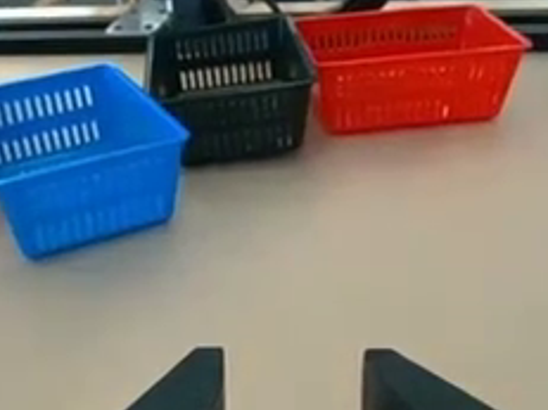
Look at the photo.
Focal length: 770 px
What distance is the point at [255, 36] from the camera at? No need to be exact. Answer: 0.63 metres
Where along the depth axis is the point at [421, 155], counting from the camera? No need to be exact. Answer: 0.53 metres
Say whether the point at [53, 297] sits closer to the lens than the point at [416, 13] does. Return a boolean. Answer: true
